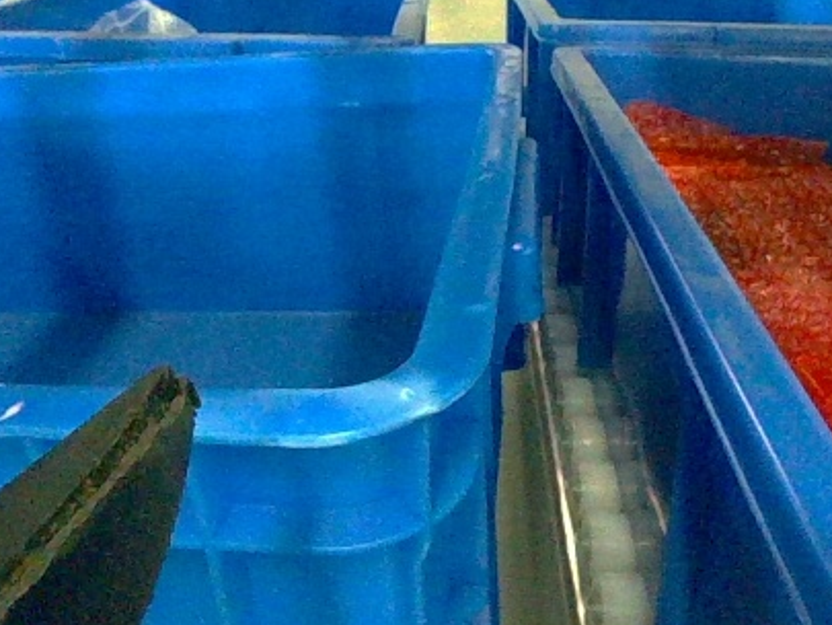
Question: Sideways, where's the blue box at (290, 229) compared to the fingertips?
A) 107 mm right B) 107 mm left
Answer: B

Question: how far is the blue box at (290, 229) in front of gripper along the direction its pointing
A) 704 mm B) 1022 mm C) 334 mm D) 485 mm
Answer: C

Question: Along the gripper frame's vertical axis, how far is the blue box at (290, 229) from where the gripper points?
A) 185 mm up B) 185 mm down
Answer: B

